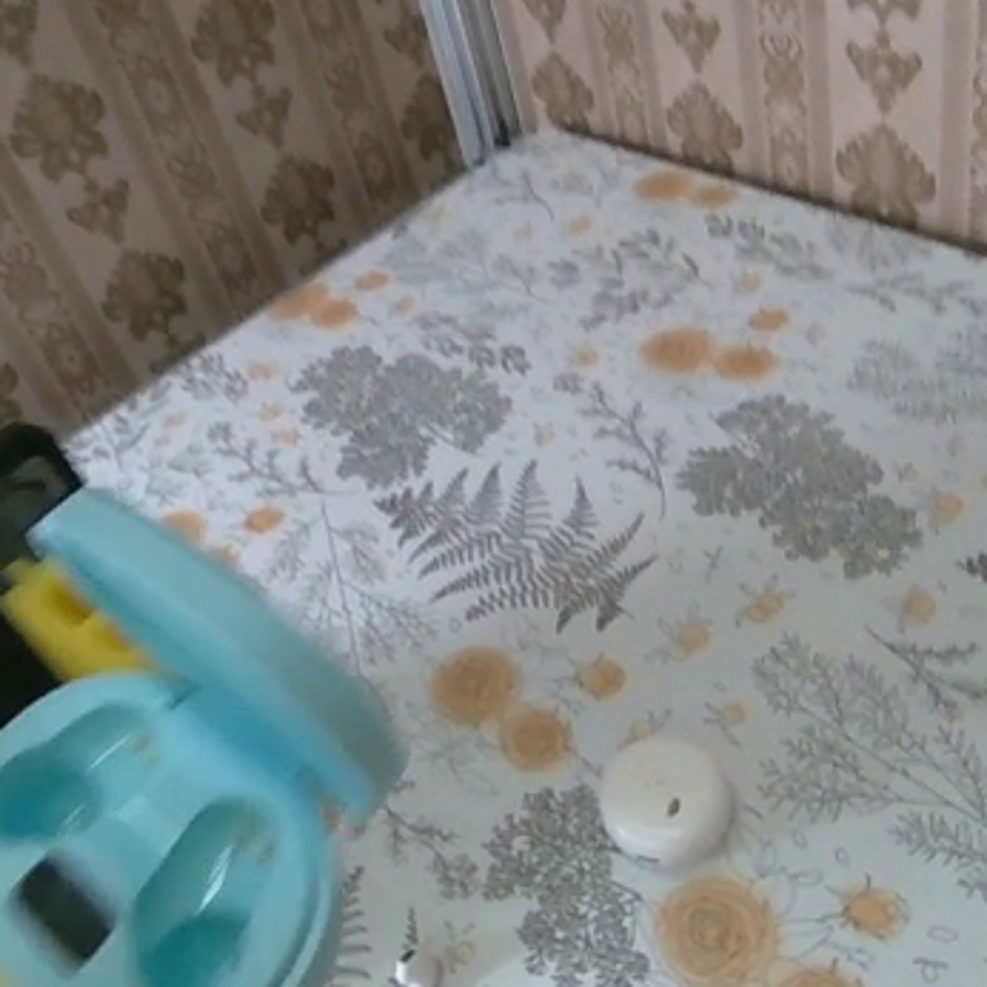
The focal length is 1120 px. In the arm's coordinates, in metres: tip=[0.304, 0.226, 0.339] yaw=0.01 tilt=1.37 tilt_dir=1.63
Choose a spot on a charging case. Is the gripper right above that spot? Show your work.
Charging case: pixel (138, 842)
Going straight down, the gripper lands: below the image
Gap right in the image ≈ -0.051 m
Gap up in the image ≈ 0.026 m
Image right, in the arm's axes = (cos(yaw), sin(yaw)) = (cos(0.01), sin(0.01)) = (1.000, 0.010)
Image up, in the arm's axes = (-sin(yaw), cos(yaw)) = (-0.010, 1.000)
Move = gap right × image right + gap up × image up = -0.051 × (1.000, 0.010) + 0.026 × (-0.010, 1.000) = (-0.051, 0.025) m
Target = tip + move = (0.304, 0.226) + (-0.051, 0.025) = (0.253, 0.251) m
Distance to move = √((-0.051)² + 0.025²) = 0.057 m
Lined up (within 0.02 m)? 0.057 ≥ 0.02, so no
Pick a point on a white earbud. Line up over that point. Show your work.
White earbud: pixel (417, 971)
Going straight down, the gripper lands: below the image
Gap right in the image ≈ -0.092 m
Gap up in the image ≈ 0.140 m
Image right, in the arm's axes = (cos(yaw), sin(yaw)) = (cos(0.01), sin(0.01)) = (1.000, 0.010)
Image up, in the arm's axes = (-sin(yaw), cos(yaw)) = (-0.010, 1.000)
Move = gap right × image right + gap up × image up = -0.092 × (1.000, 0.010) + 0.140 × (-0.010, 1.000) = (-0.093, 0.139) m
Target = tip + move = (0.304, 0.226) + (-0.093, 0.139) = (0.211, 0.365) m
Distance to move = √((-0.093)² + 0.139²) = 0.167 m
Lined up before the move (within 0.02 m)? 0.167 ≥ 0.02, so no
